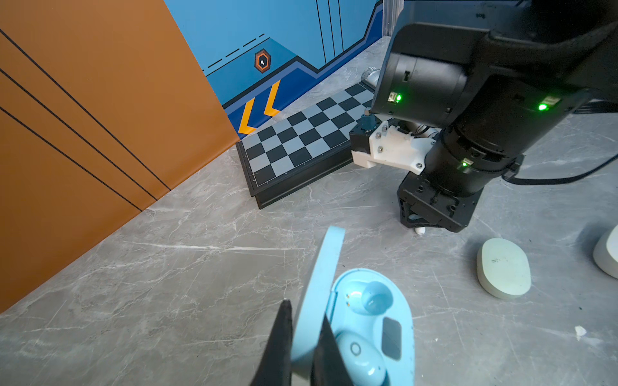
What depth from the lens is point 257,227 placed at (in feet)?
1.22

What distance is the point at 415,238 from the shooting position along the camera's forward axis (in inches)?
11.63

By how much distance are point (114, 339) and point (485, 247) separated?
0.51 metres

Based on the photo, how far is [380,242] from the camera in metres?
0.30

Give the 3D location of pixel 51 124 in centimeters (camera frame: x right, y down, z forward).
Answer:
(-40.0, -9.7, 34.5)

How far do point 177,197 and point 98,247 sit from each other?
0.17 m

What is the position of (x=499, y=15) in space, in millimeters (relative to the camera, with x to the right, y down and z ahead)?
(119, -98, 130)

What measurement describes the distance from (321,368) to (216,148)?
0.54 m

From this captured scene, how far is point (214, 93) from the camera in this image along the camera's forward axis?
1.567 feet

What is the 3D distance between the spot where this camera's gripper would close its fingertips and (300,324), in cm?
2.6

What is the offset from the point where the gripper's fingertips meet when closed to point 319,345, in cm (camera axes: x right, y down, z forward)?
(0.6, -0.5, -2.6)

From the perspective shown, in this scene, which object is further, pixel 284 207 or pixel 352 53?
pixel 352 53

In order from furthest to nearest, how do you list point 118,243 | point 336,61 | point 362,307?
point 336,61 → point 118,243 → point 362,307

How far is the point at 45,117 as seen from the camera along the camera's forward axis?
0.34 meters

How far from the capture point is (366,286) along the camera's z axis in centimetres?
11.4

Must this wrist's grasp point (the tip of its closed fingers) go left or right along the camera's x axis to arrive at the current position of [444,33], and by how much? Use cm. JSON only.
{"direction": "right", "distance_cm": 8.5}

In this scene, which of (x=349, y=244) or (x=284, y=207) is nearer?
(x=349, y=244)

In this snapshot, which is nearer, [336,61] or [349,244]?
[349,244]

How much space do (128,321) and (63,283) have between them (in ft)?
0.65

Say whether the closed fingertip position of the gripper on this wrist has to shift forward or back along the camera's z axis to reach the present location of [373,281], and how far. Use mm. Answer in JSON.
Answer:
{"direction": "forward", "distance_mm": 21}

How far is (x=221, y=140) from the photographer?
53.8 centimetres

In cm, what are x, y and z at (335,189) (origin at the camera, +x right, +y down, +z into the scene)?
(6.0, 0.2, 37.7)

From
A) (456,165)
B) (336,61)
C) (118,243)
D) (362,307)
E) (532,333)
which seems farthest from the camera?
(336,61)

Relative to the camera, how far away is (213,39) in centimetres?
43.0

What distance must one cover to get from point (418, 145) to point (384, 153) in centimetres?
3.4

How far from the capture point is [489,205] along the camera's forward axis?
297 millimetres

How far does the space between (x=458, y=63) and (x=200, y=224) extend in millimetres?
420
